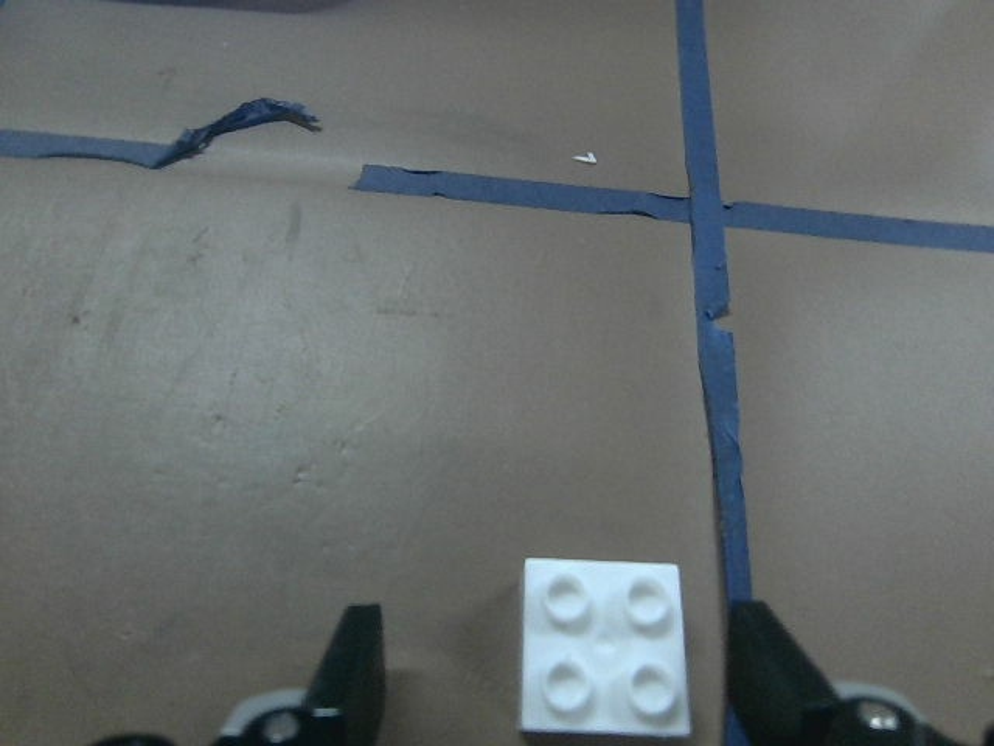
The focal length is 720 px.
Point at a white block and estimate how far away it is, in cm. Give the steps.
Pixel: (601, 659)
Opposite edges: (524, 645), (684, 649)
Size in the image = √((684 - 524)² + (649 - 645)²) = 160 px
True size ≈ 3.1 cm
Distance from the camera = focal length × true size / size in the image = 720 × 3.1 / 160 = 13.9 cm
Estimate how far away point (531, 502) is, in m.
0.174
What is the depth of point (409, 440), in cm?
17.9
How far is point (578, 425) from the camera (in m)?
0.184
